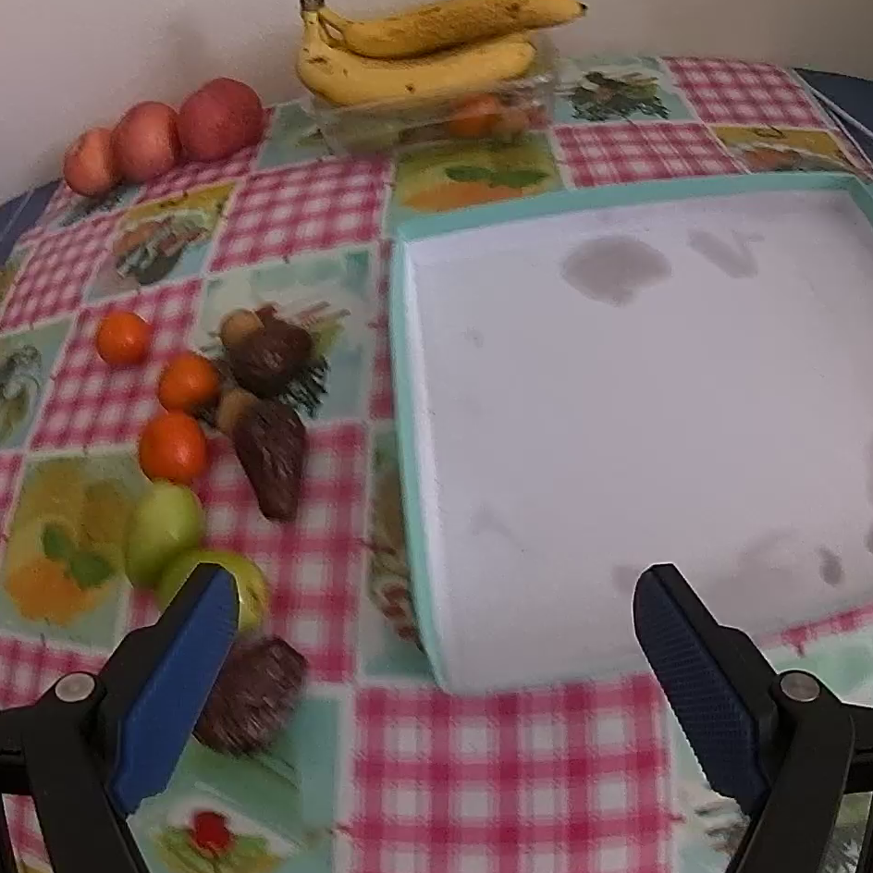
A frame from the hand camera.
If a crop mistakenly cut the dark wrinkled avocado @ (267, 436) out of the photo, which half was kept, left or right?

Right

Turning the picture 90 degrees anticlockwise into portrait, which half would hold the tray @ (724, 377), the bottom or top?

Top

